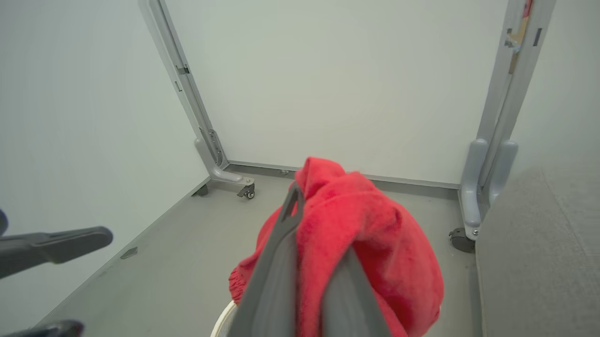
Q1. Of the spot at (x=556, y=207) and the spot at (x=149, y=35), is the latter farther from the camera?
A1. yep

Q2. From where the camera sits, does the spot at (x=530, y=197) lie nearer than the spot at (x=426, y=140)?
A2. yep

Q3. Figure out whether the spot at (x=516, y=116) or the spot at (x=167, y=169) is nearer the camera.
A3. spot at (x=516, y=116)

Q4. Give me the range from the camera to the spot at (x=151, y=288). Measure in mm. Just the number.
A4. 677

